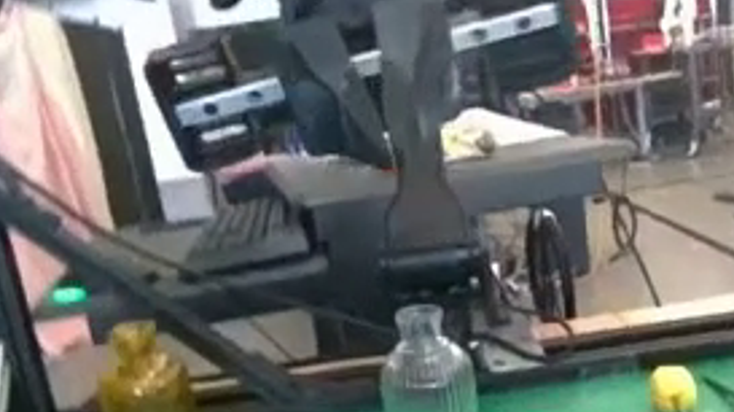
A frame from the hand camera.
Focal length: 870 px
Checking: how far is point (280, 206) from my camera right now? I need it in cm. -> 130.4 centimetres or so.
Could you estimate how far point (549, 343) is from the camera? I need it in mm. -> The depth is 778 millimetres.
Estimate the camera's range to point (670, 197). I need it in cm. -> Close to 498.4 centimetres.
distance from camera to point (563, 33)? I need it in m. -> I'd say 0.400 metres.
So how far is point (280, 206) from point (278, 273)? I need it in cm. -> 25.9 centimetres or so.
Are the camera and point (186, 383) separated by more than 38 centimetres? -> Yes.
